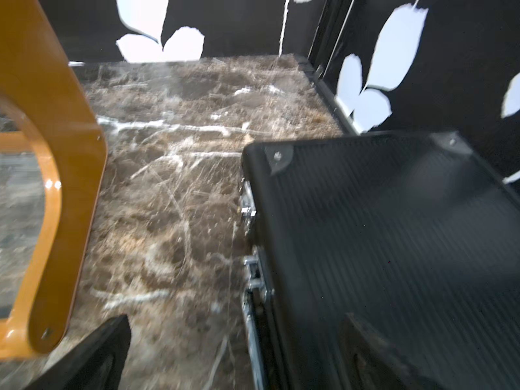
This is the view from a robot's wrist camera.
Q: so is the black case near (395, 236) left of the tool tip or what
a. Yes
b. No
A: b
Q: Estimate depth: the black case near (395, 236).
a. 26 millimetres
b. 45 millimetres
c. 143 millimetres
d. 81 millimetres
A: c
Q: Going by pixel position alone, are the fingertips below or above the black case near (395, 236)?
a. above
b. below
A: b
